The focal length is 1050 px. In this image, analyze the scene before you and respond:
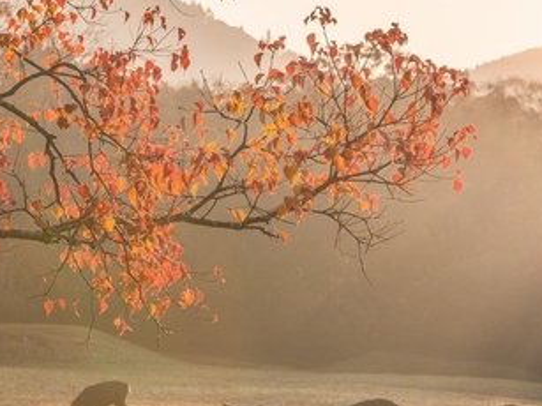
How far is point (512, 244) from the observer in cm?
6923

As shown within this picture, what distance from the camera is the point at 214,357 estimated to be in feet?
210

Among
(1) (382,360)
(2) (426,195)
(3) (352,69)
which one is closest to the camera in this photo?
(3) (352,69)

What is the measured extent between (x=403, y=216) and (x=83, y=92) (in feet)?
201

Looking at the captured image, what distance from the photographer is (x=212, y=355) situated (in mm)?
65301

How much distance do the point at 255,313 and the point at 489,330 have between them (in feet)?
52.2

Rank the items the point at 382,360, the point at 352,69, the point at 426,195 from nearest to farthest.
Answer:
the point at 352,69
the point at 382,360
the point at 426,195

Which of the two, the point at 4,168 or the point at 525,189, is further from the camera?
the point at 525,189

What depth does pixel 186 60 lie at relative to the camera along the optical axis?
11.4 metres

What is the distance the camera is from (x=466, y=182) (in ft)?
239

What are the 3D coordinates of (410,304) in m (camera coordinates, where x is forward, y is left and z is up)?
(68.59, -9.16, -6.66)

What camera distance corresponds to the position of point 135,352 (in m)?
56.7

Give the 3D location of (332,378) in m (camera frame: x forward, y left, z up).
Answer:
(49.39, -2.92, -8.28)

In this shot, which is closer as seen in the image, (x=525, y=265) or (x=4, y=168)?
(x=4, y=168)

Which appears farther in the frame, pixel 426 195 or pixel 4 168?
pixel 426 195

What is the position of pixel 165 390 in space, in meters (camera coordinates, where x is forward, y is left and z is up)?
(39.34, 3.94, -7.02)

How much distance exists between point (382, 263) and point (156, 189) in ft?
198

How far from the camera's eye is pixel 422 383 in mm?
47739

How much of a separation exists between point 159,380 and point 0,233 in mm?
34217

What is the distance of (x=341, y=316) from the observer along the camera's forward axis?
68630 millimetres

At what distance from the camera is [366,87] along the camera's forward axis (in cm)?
1022

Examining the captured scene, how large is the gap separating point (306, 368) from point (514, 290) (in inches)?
566

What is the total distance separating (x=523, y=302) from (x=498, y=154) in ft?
41.6
